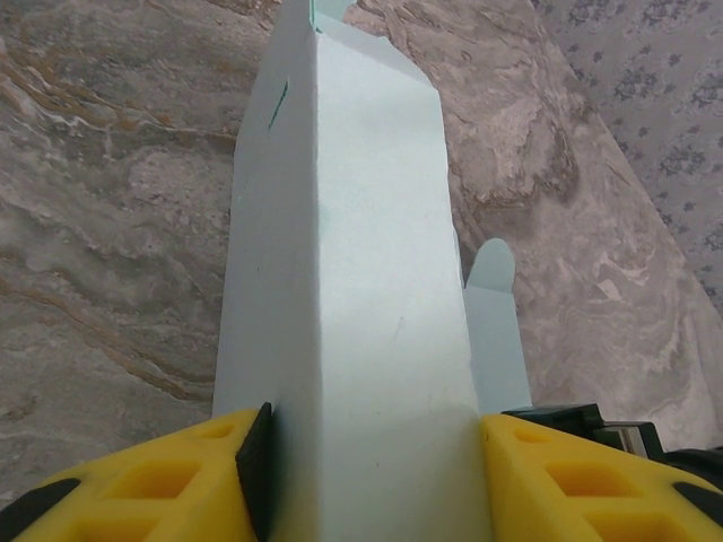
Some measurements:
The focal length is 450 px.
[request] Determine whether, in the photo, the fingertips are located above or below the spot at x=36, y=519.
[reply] The fingertips appear above the spot at x=36, y=519 in the photo.
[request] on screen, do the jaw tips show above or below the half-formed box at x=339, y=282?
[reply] The jaw tips appear below the half-formed box at x=339, y=282 in the image.
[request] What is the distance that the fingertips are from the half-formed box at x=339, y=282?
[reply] Close to 35 millimeters.
